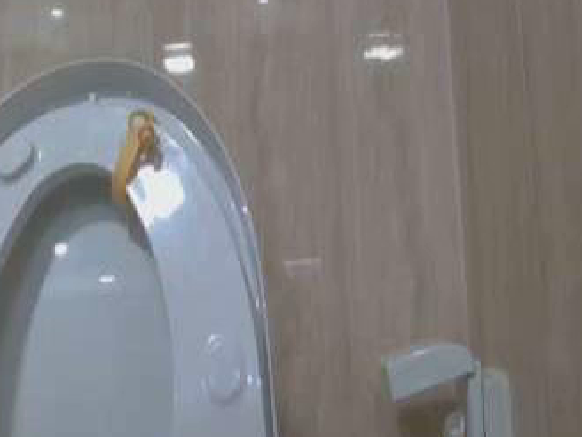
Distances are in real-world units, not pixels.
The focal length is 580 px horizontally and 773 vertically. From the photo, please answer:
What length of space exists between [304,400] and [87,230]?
348 millimetres

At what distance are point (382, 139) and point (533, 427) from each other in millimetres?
363

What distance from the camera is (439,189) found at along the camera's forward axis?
0.832 meters

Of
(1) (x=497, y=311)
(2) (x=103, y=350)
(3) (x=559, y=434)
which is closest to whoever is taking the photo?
(2) (x=103, y=350)

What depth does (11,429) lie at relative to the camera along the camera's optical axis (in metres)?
0.538

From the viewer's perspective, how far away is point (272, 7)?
89.7 centimetres

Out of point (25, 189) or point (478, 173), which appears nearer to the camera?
point (25, 189)

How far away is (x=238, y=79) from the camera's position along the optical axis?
87.8 centimetres

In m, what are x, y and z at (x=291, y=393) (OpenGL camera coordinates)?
(0.001, -0.183, -0.794)

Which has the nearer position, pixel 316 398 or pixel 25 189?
pixel 25 189

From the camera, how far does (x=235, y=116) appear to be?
868 mm

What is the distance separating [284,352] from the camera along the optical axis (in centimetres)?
80.3

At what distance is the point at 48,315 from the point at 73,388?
0.063 m

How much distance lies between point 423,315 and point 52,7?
2.137ft

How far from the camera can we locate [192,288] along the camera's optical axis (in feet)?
1.662

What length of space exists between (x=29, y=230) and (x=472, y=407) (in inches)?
21.40

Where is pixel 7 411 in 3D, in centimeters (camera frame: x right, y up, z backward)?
(-26.9, -13.7, -53.9)

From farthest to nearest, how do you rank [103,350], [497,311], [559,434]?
[497,311], [559,434], [103,350]

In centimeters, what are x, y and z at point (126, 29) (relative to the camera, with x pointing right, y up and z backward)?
(-24.7, 21.1, -89.9)

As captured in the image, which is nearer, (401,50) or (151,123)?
(151,123)

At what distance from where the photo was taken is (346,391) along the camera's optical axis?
0.788m

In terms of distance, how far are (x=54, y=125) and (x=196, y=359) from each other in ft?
0.880

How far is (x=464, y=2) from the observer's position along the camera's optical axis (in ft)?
2.901
